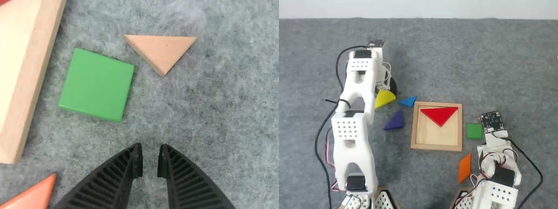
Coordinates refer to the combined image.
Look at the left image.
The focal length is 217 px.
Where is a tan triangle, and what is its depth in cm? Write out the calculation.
Pixel: (162, 51)
Endpoints: (158, 74), (160, 35)
Size in the image = √((160 - 158)² + (74 - 35)²) = 39 px
True size ≈ 2.3 cm
Distance = focal length × true size / size in the image = 217 × 2.3 / 39 = 12.8 cm
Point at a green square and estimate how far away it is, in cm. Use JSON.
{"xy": [97, 84], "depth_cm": 12.0}
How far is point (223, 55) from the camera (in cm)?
15.2
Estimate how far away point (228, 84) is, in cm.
15.2
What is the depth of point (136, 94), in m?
0.134
